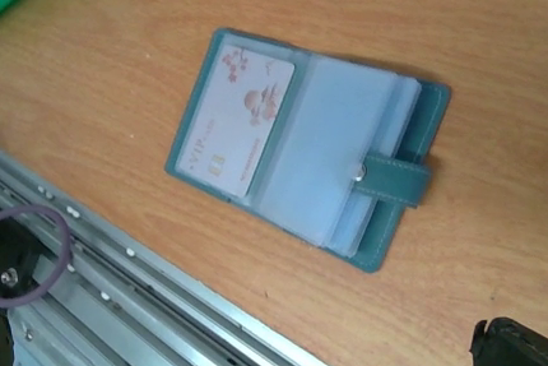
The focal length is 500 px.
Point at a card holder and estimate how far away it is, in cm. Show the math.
Position in the image: (283, 119)
Edge pixels: (276, 224), (339, 59)
Size in pixels = √((339 - 276)² + (224 - 59)²) = 177 px
Physical size ≈ 9.6 cm
Distance from the camera = focal length · physical size / size in pixels = 500 · 9.6 / 177 = 27.1 cm
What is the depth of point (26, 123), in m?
0.444
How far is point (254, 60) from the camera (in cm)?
30.7
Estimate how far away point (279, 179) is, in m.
0.279
